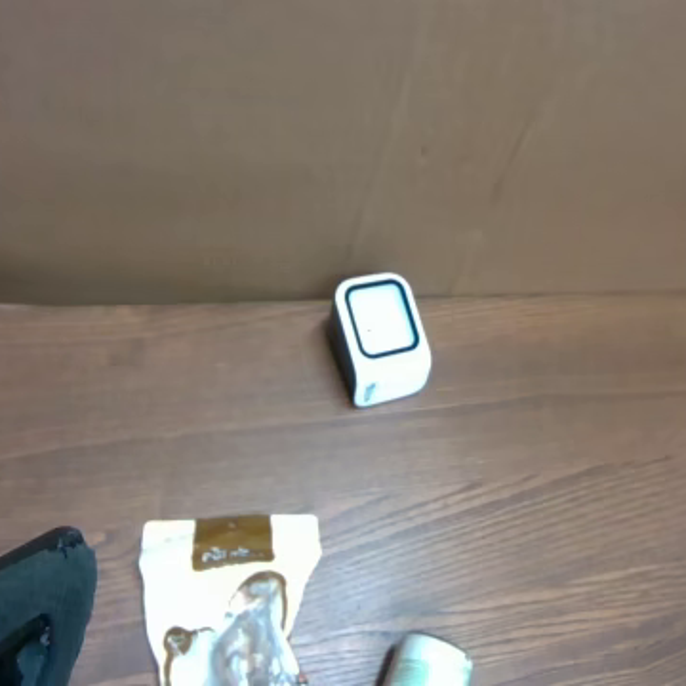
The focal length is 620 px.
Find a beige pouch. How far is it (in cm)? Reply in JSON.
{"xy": [227, 564], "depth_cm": 54.4}
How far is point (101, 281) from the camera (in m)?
0.661
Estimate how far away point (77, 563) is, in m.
0.077
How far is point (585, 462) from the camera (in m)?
0.737
